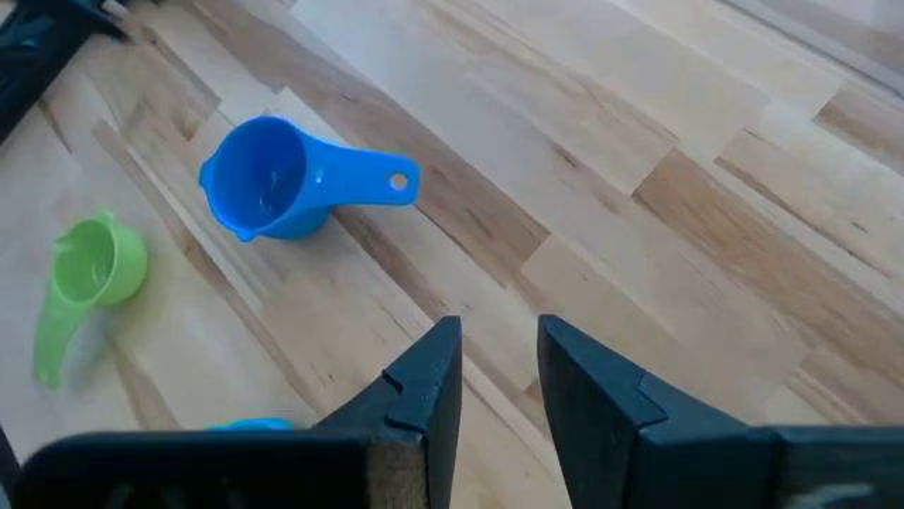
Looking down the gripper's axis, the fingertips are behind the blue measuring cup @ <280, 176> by 23.4cm.
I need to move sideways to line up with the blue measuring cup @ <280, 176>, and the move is 14.2cm left.
